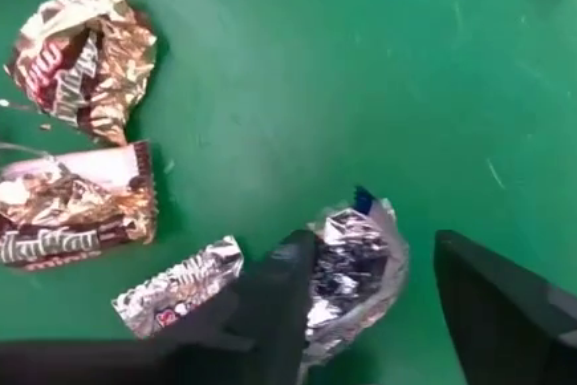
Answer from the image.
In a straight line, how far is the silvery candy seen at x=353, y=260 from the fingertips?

10 mm

